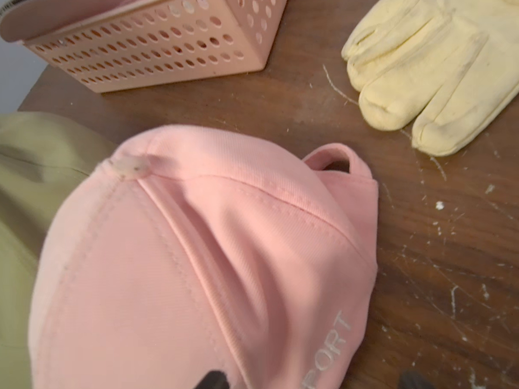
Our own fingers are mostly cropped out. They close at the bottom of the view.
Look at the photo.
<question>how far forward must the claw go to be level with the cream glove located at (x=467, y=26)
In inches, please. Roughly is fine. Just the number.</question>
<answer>7</answer>
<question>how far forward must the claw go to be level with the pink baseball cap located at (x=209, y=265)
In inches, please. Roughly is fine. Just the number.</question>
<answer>1</answer>
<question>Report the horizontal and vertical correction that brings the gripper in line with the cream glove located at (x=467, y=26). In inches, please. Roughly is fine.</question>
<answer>right: 4, up: 4</answer>
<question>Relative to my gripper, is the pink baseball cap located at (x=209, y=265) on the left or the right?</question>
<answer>left</answer>
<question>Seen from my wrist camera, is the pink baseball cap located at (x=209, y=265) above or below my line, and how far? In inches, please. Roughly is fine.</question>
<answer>up: 1</answer>
